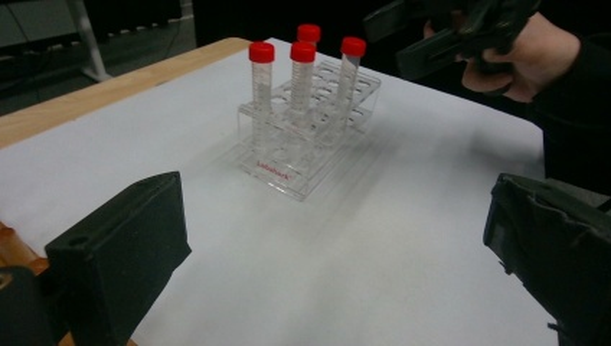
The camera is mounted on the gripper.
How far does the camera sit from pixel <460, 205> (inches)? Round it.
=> about 13 in
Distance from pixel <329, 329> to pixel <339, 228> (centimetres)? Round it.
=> about 9 cm
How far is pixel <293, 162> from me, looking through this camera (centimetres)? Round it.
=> about 28 cm
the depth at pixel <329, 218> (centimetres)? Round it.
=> about 29 cm
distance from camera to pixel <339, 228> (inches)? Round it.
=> about 11 in
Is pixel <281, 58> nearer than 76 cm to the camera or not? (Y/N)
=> Y
